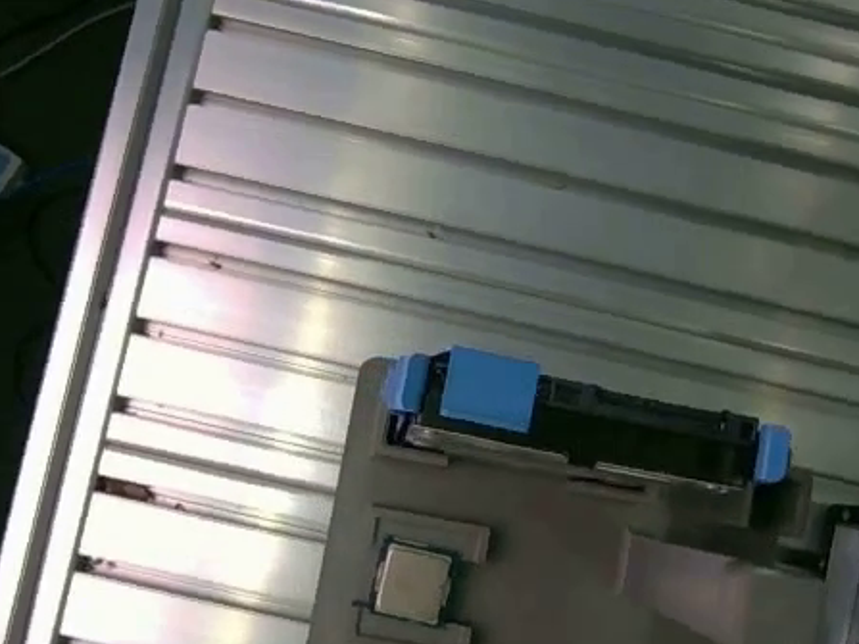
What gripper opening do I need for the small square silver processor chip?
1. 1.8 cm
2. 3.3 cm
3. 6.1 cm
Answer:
2. 3.3 cm
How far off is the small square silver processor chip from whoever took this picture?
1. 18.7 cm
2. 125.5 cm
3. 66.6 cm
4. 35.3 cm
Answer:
4. 35.3 cm
